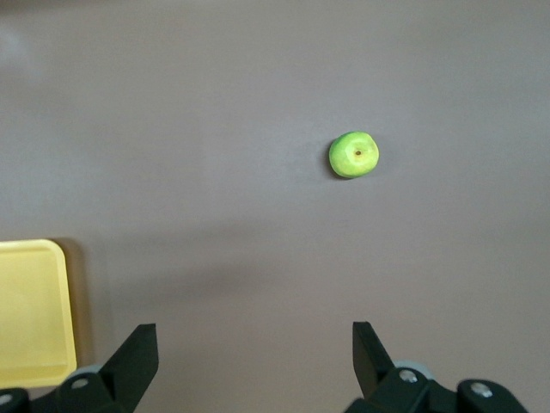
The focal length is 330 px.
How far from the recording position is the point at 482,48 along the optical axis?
0.609 metres

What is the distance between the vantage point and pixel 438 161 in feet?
2.038

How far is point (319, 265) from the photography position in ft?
2.055

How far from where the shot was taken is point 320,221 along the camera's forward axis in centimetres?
62.1

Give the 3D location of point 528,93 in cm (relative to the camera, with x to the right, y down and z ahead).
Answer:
(47.0, -21.4, 61.7)

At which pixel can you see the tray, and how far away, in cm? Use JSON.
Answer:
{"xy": [30, 310], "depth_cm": 60.2}

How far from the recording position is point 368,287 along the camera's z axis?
63.3 centimetres

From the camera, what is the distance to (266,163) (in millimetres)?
610

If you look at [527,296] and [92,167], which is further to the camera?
[527,296]

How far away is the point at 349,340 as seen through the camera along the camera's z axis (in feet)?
2.096

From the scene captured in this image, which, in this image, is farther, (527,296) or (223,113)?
(527,296)

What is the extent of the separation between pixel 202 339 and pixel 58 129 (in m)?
0.464

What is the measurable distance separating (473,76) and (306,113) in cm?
32.0

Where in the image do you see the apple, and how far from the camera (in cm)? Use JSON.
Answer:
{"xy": [354, 155], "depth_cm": 55.1}

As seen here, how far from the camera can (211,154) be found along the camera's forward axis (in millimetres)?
604

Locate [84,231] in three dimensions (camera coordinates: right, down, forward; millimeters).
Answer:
(-352, 42, 604)

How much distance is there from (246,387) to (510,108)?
729 millimetres

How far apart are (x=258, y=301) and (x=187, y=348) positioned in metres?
0.161
